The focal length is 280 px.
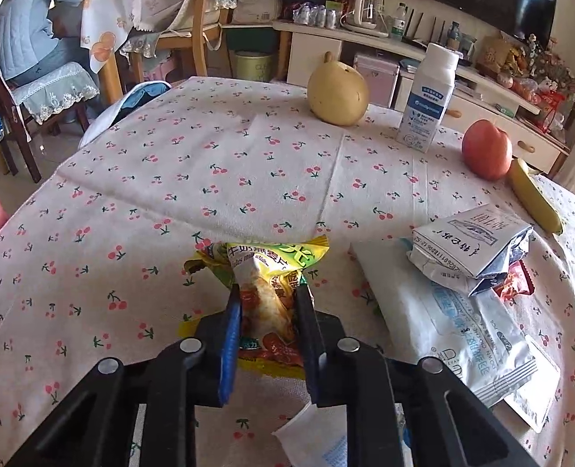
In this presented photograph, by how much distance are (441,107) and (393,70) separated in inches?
40.71

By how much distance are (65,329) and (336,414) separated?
175 mm

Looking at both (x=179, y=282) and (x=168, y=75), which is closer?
(x=179, y=282)

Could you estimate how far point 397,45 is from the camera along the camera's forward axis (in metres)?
1.000

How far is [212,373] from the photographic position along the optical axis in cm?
6.8

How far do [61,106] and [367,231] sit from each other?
134.5 cm

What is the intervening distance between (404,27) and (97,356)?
1.705 m

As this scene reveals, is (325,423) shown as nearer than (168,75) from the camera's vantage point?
Yes

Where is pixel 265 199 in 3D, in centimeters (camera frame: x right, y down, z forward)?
(-1.8, -2.9, 22.9)

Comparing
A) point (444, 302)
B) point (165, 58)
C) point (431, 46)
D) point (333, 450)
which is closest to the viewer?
point (333, 450)

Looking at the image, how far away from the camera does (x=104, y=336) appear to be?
0.451ft

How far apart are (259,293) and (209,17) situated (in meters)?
1.495

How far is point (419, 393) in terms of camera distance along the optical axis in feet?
0.194

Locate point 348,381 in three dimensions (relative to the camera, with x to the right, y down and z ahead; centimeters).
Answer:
(1.8, 4.2, 7.0)

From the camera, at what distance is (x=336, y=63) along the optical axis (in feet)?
0.944

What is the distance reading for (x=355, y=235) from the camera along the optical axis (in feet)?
0.691

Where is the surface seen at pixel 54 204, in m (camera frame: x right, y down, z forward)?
(-0.234, -0.027, 0.203)

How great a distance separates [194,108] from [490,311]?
1.298ft

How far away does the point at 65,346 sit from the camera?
0.126 meters

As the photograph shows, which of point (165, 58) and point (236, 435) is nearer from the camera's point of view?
point (236, 435)

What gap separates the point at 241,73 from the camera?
1.326 meters

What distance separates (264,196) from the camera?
23.1cm

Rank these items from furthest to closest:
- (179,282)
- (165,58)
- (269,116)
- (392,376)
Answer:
(165,58) → (269,116) → (179,282) → (392,376)
